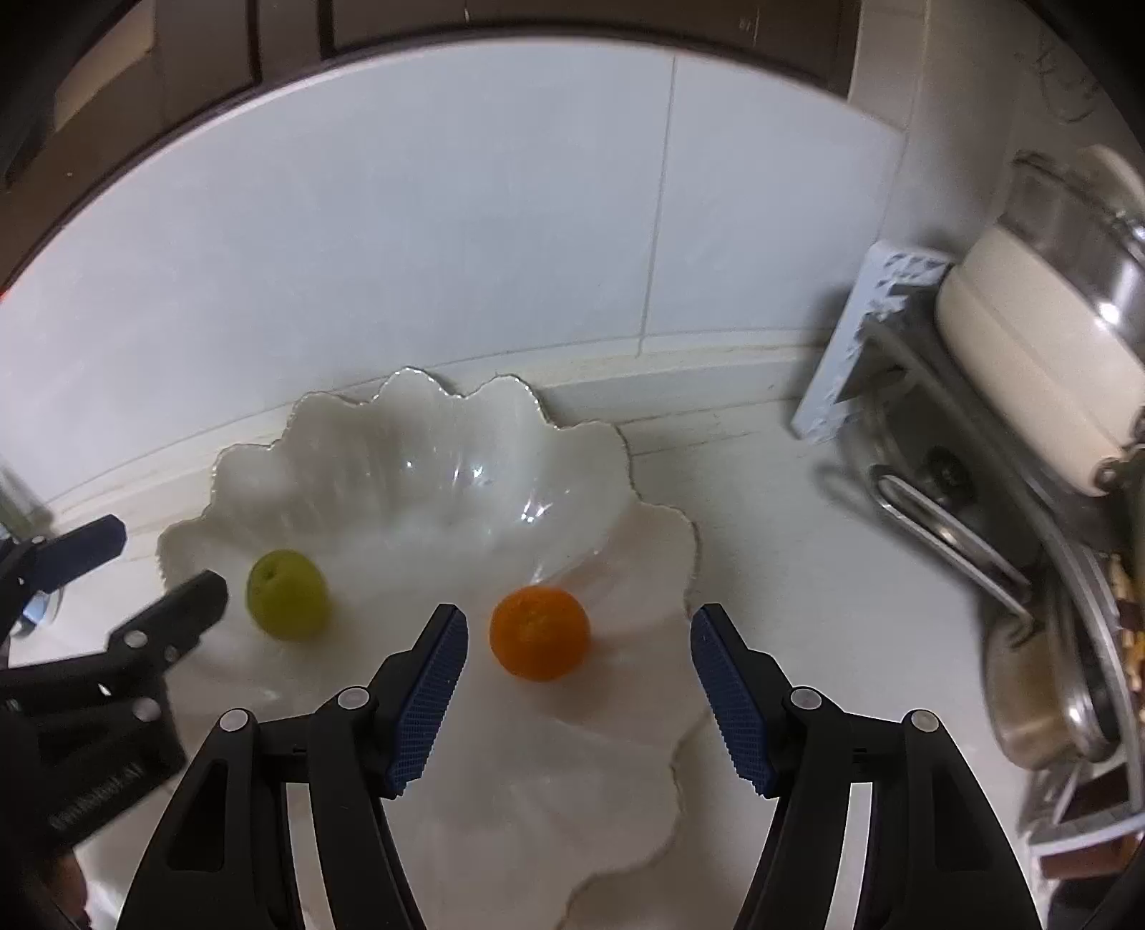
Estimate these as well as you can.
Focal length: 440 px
Q: In this photo, which way should my eyes move to go from the green fruit at <288, 599> to the orange at <538, 631>, left or right?
A: Right
Q: Horizontally in the camera view, the space between the green fruit at <288, 599> and the orange at <538, 631> lies on which side of the orange at <538, 631>, right or left?
A: Left
